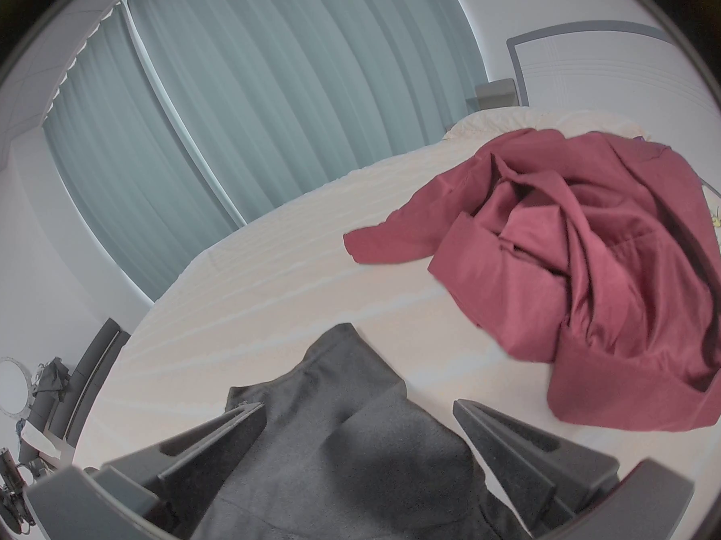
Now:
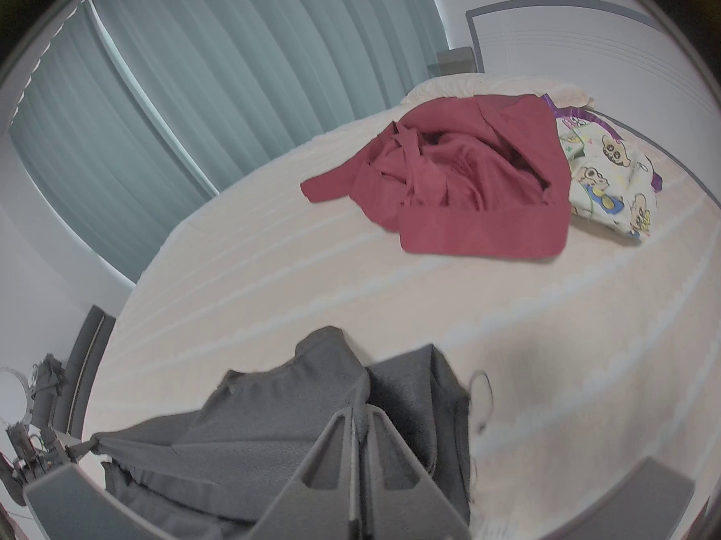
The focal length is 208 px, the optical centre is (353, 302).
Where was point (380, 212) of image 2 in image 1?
[509, 324]
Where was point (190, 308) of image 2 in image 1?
[181, 391]
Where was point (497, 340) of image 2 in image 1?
out of view
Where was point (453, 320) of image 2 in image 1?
out of view
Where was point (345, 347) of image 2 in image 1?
moved
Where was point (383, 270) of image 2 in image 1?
hidden
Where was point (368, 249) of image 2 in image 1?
[481, 396]
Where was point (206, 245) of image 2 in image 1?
[217, 293]
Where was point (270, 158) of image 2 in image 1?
[302, 191]
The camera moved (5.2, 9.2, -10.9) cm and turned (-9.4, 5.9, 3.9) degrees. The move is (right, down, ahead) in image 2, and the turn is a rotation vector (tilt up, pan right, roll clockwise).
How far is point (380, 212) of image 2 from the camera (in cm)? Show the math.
Match in image 1: (509, 324)
Lens distortion: too large to triangulate
Depth by eye ≈ 22.6 cm
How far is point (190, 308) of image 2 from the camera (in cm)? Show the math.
Match in image 1: (181, 391)
Lens distortion: too large to triangulate
Depth by eye ≈ 32.4 cm
